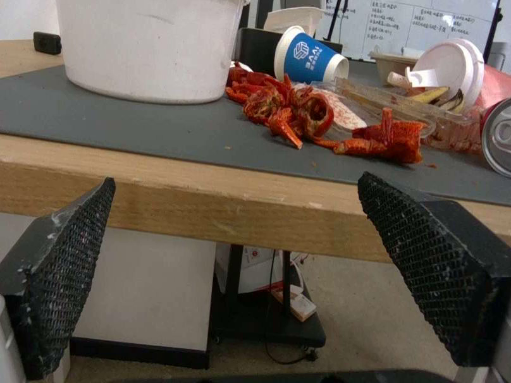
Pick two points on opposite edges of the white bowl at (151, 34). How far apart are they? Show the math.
Physical size: about 16.5 cm
Edge pixels: (58, 15), (231, 51)
Size in the image = sqrt((231 - 58)^2 + (51 - 15)^2) = 177 px
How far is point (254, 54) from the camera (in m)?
0.677
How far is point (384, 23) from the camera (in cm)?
248.6
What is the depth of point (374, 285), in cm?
153.6
